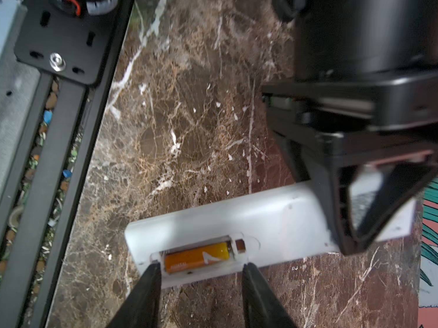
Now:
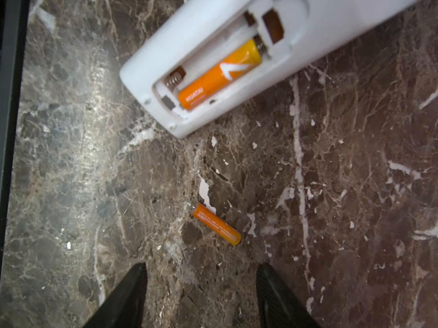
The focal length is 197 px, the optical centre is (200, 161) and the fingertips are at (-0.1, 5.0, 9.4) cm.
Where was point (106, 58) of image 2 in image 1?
[147, 138]
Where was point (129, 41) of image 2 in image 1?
[162, 128]
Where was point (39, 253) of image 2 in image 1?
[88, 262]
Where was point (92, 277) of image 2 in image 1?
[123, 280]
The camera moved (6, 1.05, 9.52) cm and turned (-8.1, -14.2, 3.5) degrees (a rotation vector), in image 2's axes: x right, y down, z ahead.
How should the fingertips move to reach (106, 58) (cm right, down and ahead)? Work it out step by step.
Match in image 1: (147, 138)
Lens distortion: small
Without the rotation = (147, 138) rotated by (8.1, 14.2, -3.5) degrees = (194, 112)
Shift in x = 194 - 106 = 88 px
Pixels from centre = 194 - 200 = -6 px
Depth = (focal length * move right - pixels from centre * move ahead) / shift = (197 * 6 - (-6) * 9.52) / 88 = (1182 - (-57.12)) / 88 = 1239.12 / 88 = 14.1 cm
Right of the camera: about -6.7 cm
Down from the camera: about -7.0 cm
Offset = (right, down, depth) - fingertips = (-6.7, -7.0, 14.1) - (-0.1, 5.0, 9.4) = (-6.6, -12.0, 4.7) cm
Between the fingers? no
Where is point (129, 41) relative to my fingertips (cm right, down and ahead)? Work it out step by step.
Match in image 1: (162, 128)
Lens distortion: small
Without the rotation = (162, 128) rotated by (8.1, 14.2, -3.5) degrees = (208, 100)
Shift in x = 208 - 129 = 79 px
Pixels from centre = 208 - 200 = 8 px
Depth = (focal length * move right - pixels from centre * move ahead) / shift = (197 * 6 - 8 * 9.52) / 79 = (1182 - 76.16) / 79 = 1105.84 / 79 = 14.0 cm
Right of the camera: about -5.0 cm
Down from the camera: about -8.1 cm
Offset = (right, down, depth) - fingertips = (-5.0, -8.1, 14.0) - (-0.1, 5.0, 9.4) = (-4.9, -13.1, 4.6) cm
Between the fingers? no
